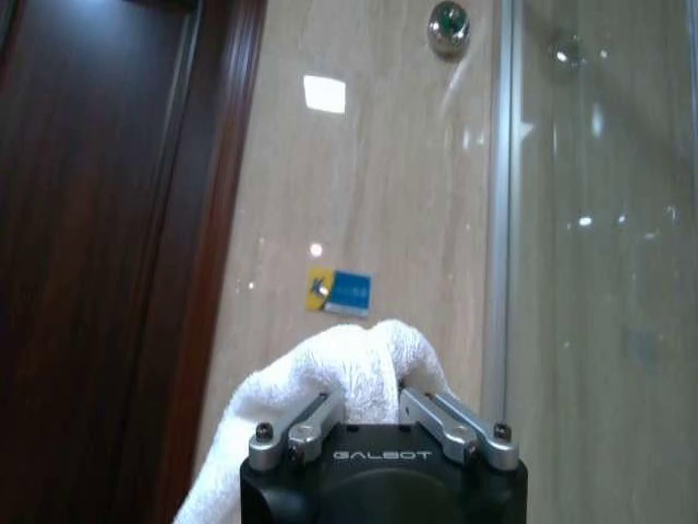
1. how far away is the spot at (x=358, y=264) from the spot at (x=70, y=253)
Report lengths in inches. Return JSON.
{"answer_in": 23.3}
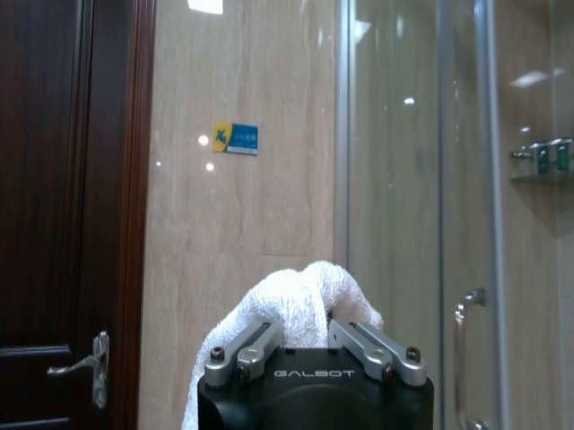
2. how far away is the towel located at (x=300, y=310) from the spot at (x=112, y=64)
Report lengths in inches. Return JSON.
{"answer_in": 35.2}
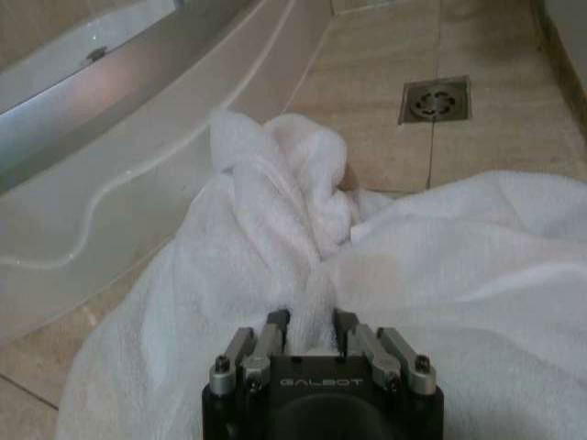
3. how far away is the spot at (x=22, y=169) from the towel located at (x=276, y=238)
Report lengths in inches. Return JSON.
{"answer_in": 12.9}
